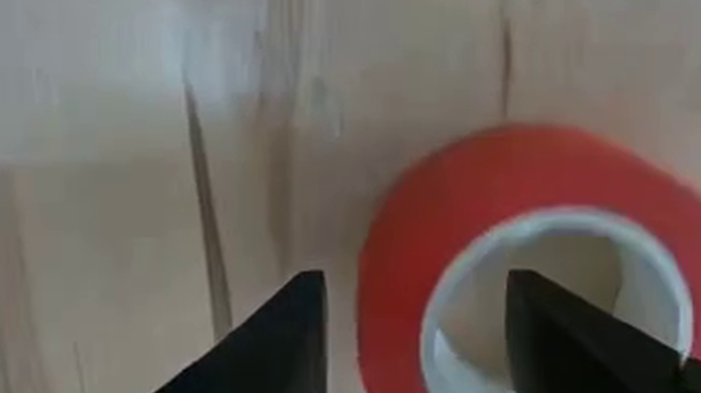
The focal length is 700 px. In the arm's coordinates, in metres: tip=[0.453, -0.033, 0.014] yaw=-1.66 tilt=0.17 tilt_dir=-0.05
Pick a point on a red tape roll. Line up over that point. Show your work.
Red tape roll: pixel (563, 184)
Where the gripper would land: (430, 292)
Error right in the image ≈ 0.021 m
Error up in the image ≈ 0.018 m
Image right, in the arm's axes = (cos(yaw), sin(yaw)) = (cos(-1.66), sin(-1.66)) = (-0.089, -0.996)
Image up, in the arm's axes = (-sin(yaw), cos(yaw)) = (0.996, -0.089)
Move = error right × image right + error up × image up = 0.021 × (-0.089, -0.996) + 0.018 × (0.996, -0.089) = (0.016, -0.023) m
Goal = tip + move = (0.453, -0.033) + (0.016, -0.023) = (0.469, -0.056) m
Distance to move = √(0.016² + (-0.023)²) = 0.028 m
Lined up before the move (within 0.02 m)? 0.028 ≥ 0.02, so no
